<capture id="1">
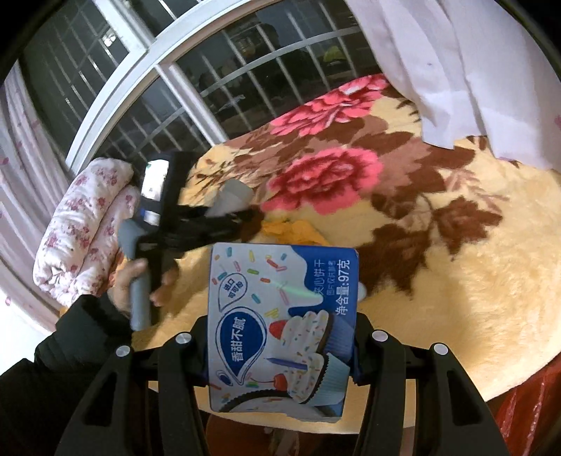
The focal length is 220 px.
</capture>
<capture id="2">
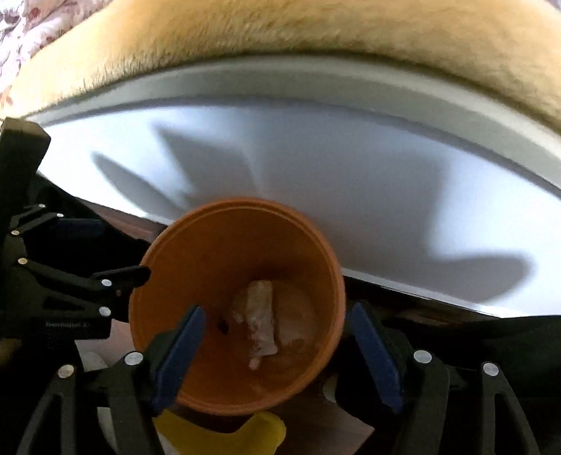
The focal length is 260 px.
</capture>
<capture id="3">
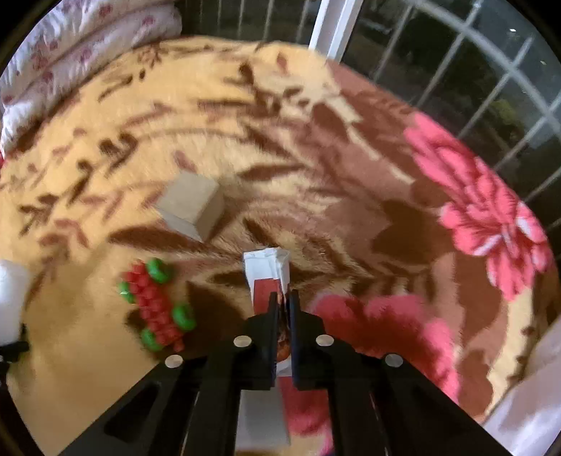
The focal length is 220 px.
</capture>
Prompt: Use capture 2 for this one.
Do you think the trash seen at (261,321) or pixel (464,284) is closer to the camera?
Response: Pixel (464,284) is closer.

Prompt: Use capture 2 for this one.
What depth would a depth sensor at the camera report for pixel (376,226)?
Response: Around 25.7 cm.

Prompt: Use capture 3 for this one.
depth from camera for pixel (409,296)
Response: 16.2 cm or so.

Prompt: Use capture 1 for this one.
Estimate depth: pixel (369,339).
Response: 7.6 cm, roughly.

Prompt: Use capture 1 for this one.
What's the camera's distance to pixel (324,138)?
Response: Approximately 42.0 cm.

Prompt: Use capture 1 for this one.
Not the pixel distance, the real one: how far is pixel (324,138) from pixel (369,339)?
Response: That's roughly 43.6 cm.

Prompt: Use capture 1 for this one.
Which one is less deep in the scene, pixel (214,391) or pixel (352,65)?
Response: Pixel (214,391) is nearer the lens.

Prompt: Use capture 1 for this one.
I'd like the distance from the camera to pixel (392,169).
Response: Somewhere near 28.2 cm.

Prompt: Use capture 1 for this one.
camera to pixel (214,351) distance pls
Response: Depth: 7.0 cm.

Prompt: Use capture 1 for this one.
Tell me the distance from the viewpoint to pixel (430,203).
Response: Around 21.8 cm.

